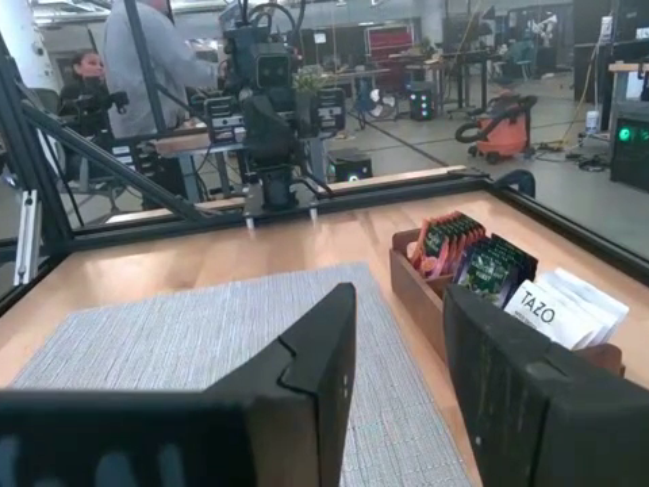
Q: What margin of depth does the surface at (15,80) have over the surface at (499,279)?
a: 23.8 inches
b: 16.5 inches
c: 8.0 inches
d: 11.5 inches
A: d
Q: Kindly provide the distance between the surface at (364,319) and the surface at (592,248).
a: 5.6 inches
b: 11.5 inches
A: b
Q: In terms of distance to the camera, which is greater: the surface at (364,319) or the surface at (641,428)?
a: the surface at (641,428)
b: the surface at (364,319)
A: b
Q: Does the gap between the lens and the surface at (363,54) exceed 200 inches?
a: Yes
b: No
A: b
